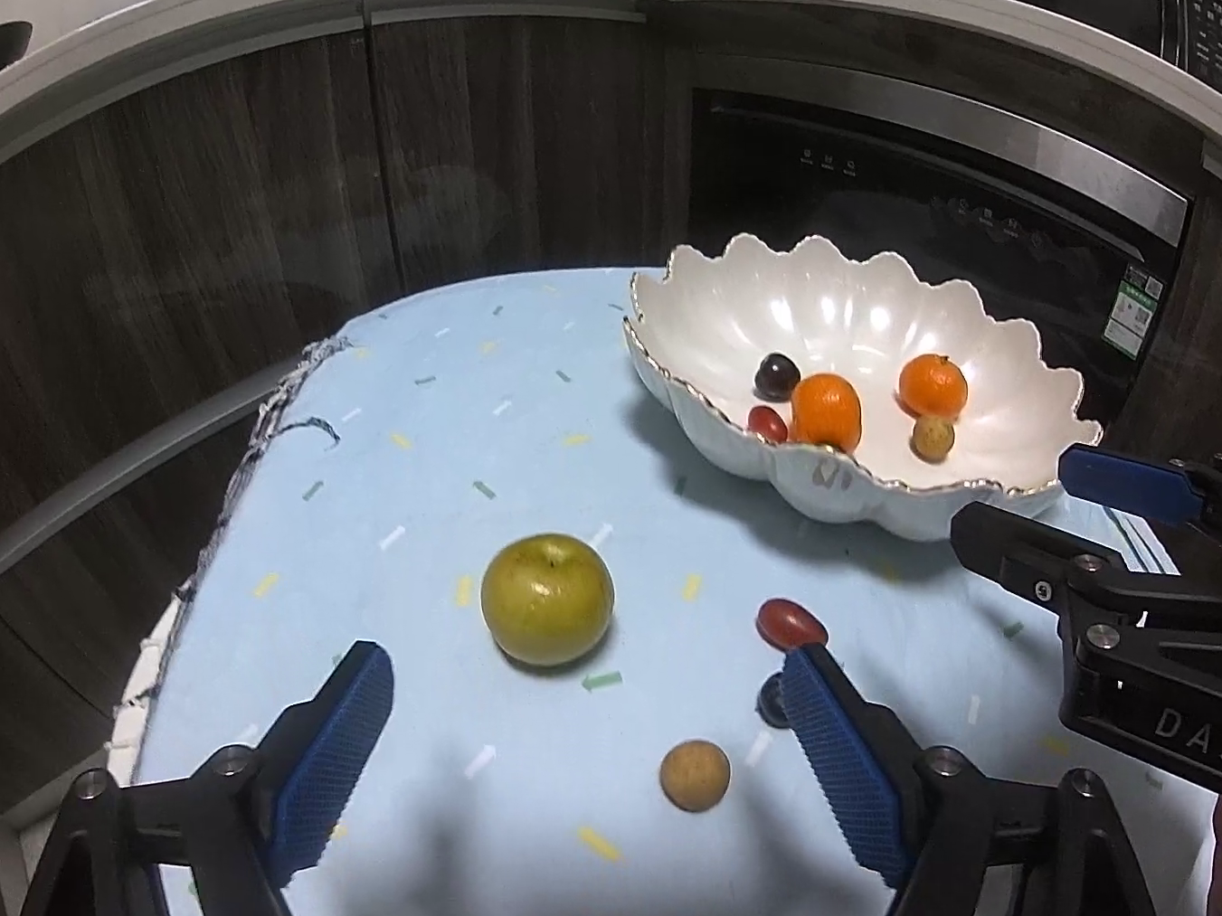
Q: Does the small speckled tan fruit located at x=696, y=769 need a bigger clear spot on the shelf than the green apple before the robot sets it down?
A: no
Q: If the small speckled tan fruit located at x=696, y=769 were set centered on the green apple, would some of the green apple still show around it when seen from above?
A: yes
Q: Which is safer from a crop that removes the top part of the photo, the small speckled tan fruit located at x=696, y=769 or the green apple?
A: the small speckled tan fruit
